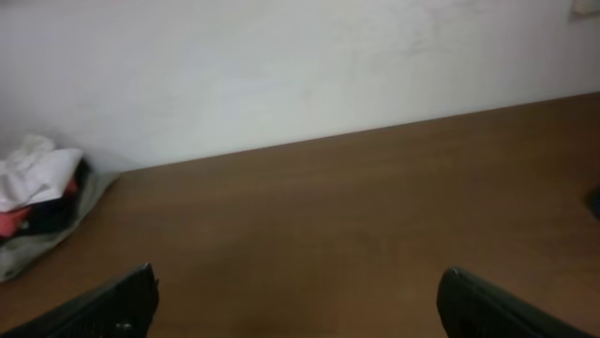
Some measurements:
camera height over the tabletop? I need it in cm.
32.1 centimetres
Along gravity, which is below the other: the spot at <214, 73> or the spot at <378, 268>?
The spot at <378, 268>
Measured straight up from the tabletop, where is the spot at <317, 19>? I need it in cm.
21.7 centimetres
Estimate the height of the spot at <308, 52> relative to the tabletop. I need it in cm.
17.0 centimetres
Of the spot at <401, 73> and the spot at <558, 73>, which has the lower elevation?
The spot at <558, 73>
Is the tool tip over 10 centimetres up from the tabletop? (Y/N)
Y
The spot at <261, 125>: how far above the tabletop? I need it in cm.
5.1 centimetres
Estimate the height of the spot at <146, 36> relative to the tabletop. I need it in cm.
26.2 centimetres
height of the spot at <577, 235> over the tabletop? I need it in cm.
0.0 centimetres
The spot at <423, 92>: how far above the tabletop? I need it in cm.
5.6 centimetres
